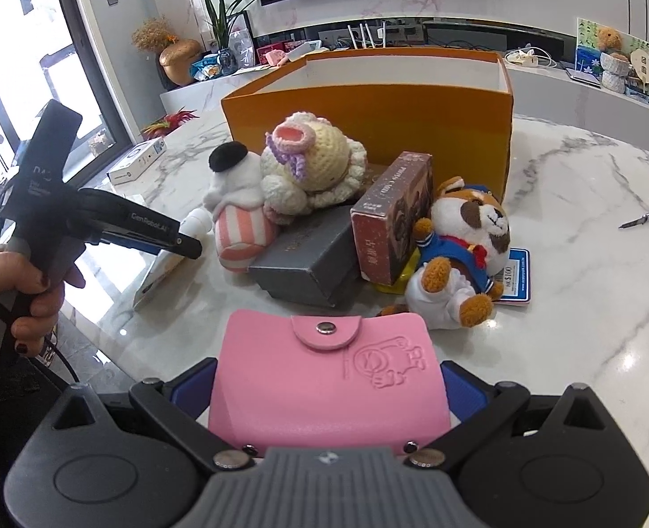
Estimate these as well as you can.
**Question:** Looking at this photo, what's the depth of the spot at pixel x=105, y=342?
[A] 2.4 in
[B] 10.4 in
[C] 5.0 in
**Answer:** [B]

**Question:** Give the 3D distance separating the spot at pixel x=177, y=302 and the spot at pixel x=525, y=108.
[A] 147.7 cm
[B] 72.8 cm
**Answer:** [A]

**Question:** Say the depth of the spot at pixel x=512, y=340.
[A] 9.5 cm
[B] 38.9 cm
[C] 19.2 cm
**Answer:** [C]

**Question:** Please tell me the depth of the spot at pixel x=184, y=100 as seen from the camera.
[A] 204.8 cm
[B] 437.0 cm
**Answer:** [A]

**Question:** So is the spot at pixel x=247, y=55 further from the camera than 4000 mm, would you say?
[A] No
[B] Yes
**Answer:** [A]

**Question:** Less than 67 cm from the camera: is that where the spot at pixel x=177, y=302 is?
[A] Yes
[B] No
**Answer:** [A]

